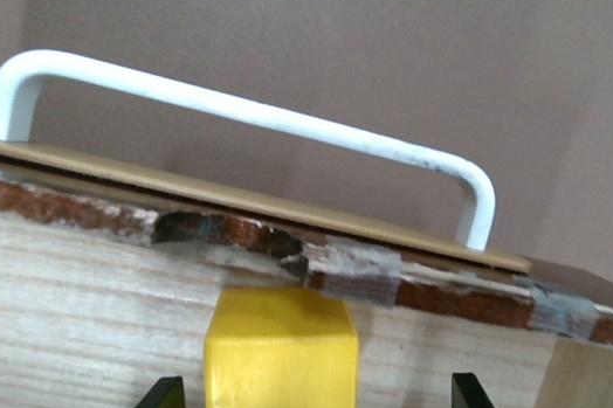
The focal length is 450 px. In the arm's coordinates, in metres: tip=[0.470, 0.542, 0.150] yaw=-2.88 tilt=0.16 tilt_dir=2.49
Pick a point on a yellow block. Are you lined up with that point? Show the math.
Yellow block: pixel (280, 380)
Spot straight below the gripper: (319, 382)
Gap right in the image ≈ -0.013 m
Gap up in the image ≈ 0.015 m
Image right, in the arm's axes = (cos(yaw), sin(yaw)) = (cos(-2.88), sin(-2.88)) = (-0.966, -0.259)
Image up, in the arm's axes = (-sin(yaw), cos(yaw)) = (0.259, -0.966)
Move = gap right × image right + gap up × image up = -0.013 × (-0.966, -0.259) + 0.015 × (0.259, -0.966) = (0.016, -0.011) m
Goal = tip + move = (0.470, 0.542) + (0.016, -0.011) = (0.486, 0.531) m
Distance to move = √(0.016² + (-0.011)²) = 0.019 m
Lined up (within 0.02 m)? 0.019 < 0.02, so yes
